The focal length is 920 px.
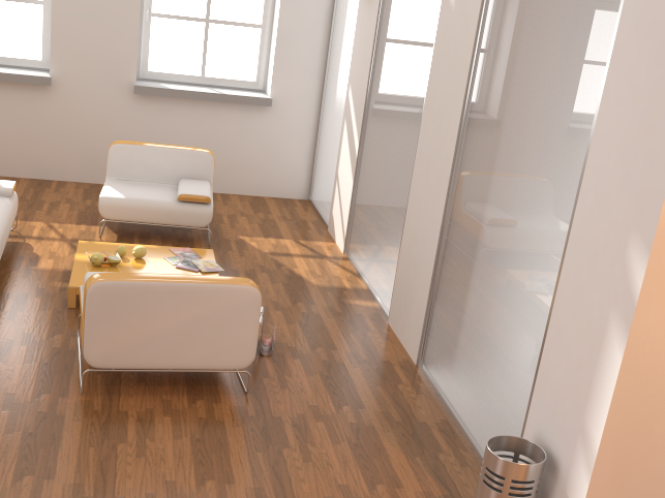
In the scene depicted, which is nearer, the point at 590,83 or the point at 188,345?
the point at 590,83

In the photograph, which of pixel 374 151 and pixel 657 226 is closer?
pixel 657 226

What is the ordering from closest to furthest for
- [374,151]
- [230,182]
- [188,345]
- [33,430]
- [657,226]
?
1. [657,226]
2. [33,430]
3. [188,345]
4. [374,151]
5. [230,182]

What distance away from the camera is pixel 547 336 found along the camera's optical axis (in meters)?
4.01

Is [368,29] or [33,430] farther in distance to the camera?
[368,29]

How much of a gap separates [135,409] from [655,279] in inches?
103

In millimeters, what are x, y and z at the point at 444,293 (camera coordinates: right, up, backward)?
(646, -263, -5361)

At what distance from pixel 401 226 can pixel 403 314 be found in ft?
2.08

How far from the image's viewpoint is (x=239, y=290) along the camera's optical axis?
4.74 meters

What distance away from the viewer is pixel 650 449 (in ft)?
11.7

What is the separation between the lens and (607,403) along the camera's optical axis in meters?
3.48

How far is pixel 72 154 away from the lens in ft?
29.2

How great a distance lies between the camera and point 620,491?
11.8ft

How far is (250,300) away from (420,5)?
2.59 m

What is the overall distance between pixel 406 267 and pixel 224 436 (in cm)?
201

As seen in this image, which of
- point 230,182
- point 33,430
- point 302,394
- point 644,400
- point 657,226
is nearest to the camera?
point 657,226

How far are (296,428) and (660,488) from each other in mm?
1816

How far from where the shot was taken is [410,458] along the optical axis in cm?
456

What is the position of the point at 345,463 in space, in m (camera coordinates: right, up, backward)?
(0.07, -1.04, -4.42)

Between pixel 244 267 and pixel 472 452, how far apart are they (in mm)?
2922

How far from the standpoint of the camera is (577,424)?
12.1 feet

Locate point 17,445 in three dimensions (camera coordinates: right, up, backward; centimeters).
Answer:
(-146, -91, -414)

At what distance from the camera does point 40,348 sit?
204 inches
